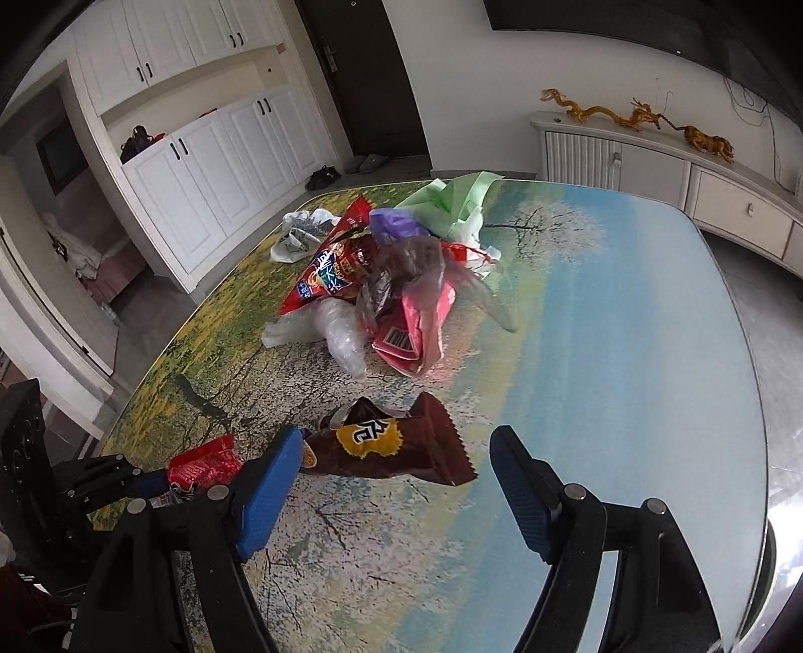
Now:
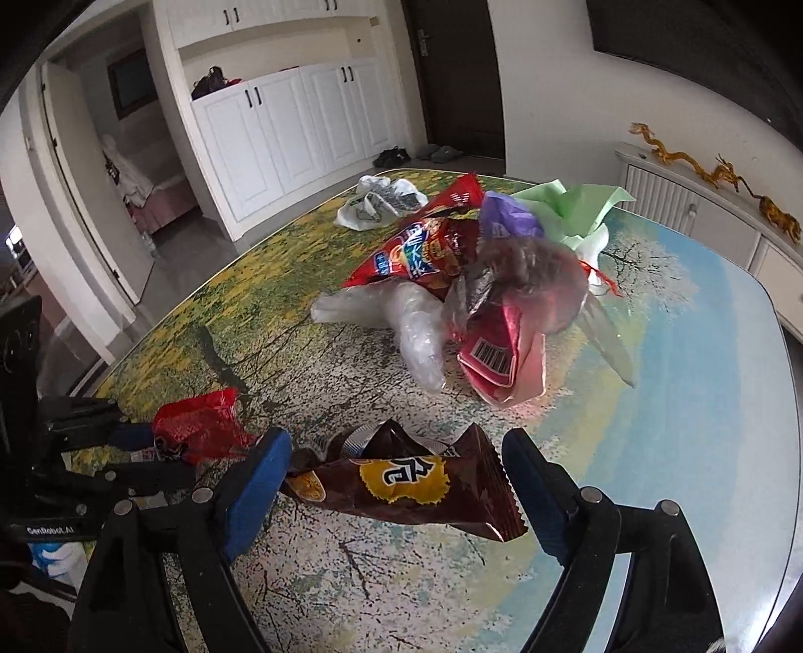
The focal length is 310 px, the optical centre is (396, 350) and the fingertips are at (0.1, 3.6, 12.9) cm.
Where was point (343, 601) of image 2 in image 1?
[327, 555]
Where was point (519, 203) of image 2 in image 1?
[401, 211]
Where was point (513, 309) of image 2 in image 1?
[411, 298]
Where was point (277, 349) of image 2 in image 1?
[243, 377]
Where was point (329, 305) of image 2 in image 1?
[275, 332]
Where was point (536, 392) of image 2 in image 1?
[437, 358]
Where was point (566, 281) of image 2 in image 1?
[439, 265]
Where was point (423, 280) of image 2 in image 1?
[340, 293]
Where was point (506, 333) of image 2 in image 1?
[407, 318]
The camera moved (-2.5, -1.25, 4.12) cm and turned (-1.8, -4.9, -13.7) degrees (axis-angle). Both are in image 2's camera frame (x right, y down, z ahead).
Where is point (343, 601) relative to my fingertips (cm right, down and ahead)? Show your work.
Same point in image 1: (327, 555)
Lens distortion: too large to triangulate
Depth by eye ≈ 9.4 cm
Right of the camera ≈ -2.1 cm
Down from the camera ≈ 10.3 cm
From the fingertips = (right, down, depth) - fingertips = (-2.1, 10.3, 9.4) - (0.1, 3.6, 12.9) = (-2.2, 6.7, -3.5) cm
Would closing now pinch that exact spot? no
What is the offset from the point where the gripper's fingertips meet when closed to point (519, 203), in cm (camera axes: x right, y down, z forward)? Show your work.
Same point in image 1: (401, 211)
Lens distortion: too large to triangulate
Depth by eye ≈ 14.1 cm
Right of the camera ≈ 6.5 cm
Down from the camera ≈ -7.7 cm
From the fingertips = (right, down, depth) - fingertips = (6.5, -7.7, 14.1) - (0.1, 3.6, 12.9) = (6.4, -11.3, 1.2) cm
Would closing now pinch that exact spot? no
